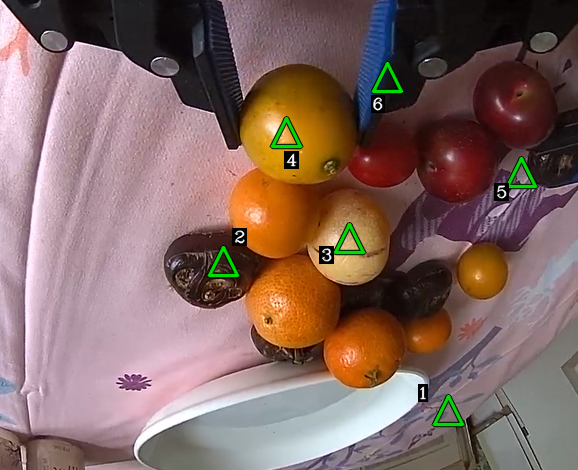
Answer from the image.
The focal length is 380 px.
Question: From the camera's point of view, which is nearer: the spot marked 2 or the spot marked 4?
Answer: spot marked 4

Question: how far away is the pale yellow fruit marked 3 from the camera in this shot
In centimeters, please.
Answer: 15.0

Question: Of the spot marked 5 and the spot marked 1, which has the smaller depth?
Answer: spot marked 5

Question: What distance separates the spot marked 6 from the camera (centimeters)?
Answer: 7.7

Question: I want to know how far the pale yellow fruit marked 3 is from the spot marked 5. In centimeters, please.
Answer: 14.0

